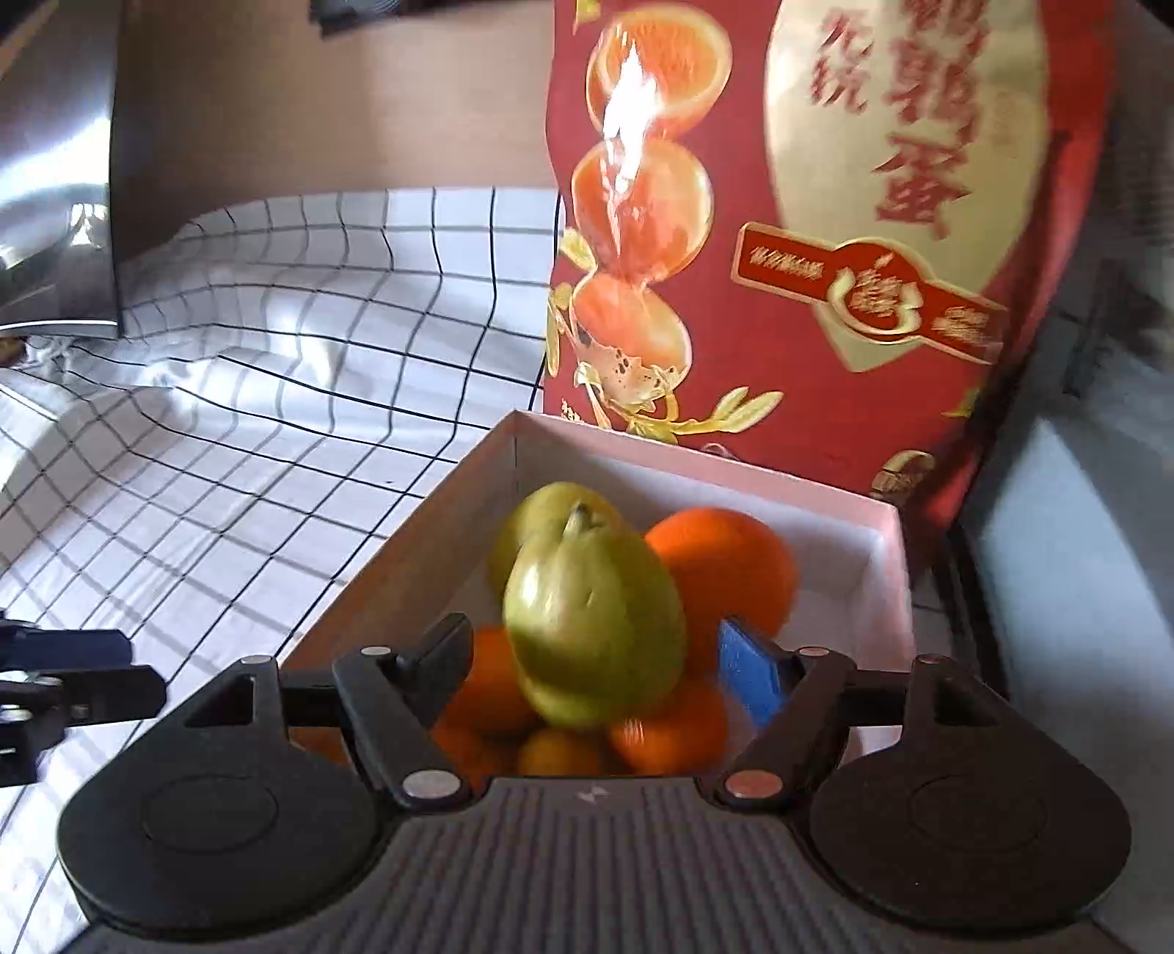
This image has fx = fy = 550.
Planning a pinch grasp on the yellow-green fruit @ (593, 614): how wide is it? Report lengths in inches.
2.0 in.
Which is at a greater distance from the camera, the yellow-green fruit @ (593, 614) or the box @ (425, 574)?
The box.
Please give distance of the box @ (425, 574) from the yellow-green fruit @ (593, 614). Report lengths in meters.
0.098 m.
